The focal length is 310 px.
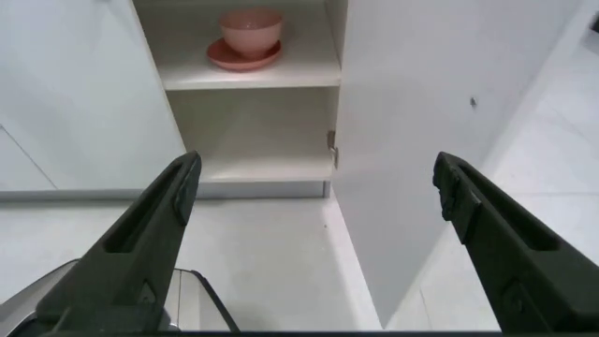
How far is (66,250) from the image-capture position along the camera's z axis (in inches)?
32.62

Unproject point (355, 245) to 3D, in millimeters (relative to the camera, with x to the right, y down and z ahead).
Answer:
(125, 169, 689)

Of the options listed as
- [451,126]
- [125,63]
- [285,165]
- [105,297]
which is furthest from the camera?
[285,165]

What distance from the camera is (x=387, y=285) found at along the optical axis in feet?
1.757

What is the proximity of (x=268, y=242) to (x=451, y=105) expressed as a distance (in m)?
0.631

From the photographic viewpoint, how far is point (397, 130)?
0.423 meters

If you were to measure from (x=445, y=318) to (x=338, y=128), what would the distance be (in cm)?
49.2

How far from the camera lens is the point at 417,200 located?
1.287 feet

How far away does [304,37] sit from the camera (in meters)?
0.766

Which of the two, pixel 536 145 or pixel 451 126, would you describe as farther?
pixel 536 145

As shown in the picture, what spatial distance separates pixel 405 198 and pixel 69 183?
0.861m

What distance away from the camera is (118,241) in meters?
0.080

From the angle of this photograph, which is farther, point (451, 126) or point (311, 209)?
point (311, 209)

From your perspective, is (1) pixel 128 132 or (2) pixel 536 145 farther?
(2) pixel 536 145

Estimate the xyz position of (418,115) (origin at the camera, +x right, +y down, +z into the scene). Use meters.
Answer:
(0.141, -0.065, 0.363)

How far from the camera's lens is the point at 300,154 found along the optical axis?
2.893 feet

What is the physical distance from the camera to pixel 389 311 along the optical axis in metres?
0.545

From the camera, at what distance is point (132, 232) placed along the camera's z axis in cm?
8.5

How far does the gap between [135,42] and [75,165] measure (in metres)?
0.404

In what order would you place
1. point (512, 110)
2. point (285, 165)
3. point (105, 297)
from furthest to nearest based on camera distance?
point (285, 165) → point (512, 110) → point (105, 297)

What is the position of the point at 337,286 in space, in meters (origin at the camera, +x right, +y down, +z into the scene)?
(0.092, 0.283, 0.746)

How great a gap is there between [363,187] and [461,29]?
354 mm

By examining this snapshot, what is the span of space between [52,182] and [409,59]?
0.926 meters
